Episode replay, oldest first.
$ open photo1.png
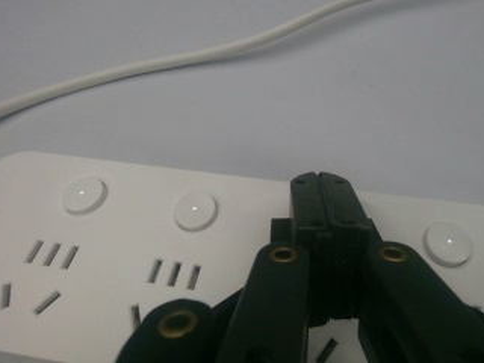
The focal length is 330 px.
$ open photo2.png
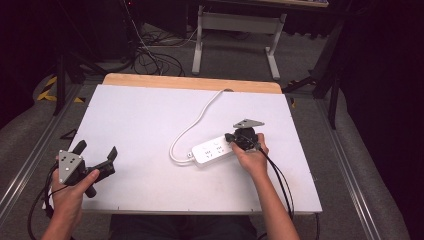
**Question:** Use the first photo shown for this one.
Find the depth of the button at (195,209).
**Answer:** About 4.6 in from the camera.

